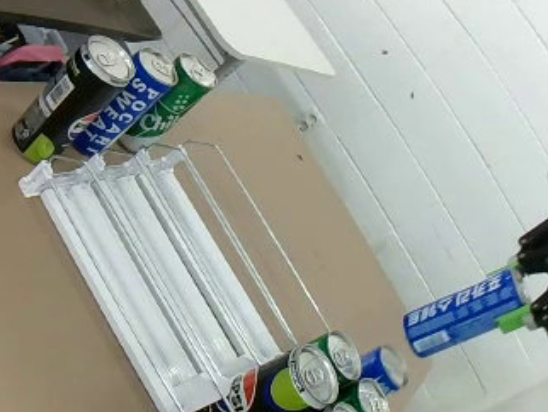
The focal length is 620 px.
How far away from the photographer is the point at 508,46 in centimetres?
181.0

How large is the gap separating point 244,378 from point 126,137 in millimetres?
329

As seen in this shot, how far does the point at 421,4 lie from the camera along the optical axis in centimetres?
192.3

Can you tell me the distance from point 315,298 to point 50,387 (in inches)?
19.09

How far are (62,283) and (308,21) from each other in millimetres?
1776

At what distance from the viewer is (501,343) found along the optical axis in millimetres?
1923

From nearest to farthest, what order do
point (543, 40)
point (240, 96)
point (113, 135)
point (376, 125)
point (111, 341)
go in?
point (111, 341) → point (113, 135) → point (240, 96) → point (543, 40) → point (376, 125)

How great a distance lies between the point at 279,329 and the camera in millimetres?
763

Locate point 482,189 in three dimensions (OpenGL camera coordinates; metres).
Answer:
(0.669, 0.059, -1.908)

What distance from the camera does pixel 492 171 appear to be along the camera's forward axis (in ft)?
6.17

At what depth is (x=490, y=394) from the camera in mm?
1952

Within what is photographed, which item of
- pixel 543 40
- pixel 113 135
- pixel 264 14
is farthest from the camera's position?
pixel 543 40

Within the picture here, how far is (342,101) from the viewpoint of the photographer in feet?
6.90

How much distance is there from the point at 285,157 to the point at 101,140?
48.5cm

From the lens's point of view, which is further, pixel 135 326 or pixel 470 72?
pixel 470 72

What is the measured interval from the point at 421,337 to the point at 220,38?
0.81 m

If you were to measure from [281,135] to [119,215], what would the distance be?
1.706 feet

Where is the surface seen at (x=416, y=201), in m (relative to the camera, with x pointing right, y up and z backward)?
(0.473, 0.018, -2.022)

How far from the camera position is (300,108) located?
2189mm

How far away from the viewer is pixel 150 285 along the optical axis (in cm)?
61.0

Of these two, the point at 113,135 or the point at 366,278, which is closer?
the point at 113,135

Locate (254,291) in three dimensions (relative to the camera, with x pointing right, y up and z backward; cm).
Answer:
(-2.4, -10.6, -76.2)

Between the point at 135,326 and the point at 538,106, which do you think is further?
the point at 538,106
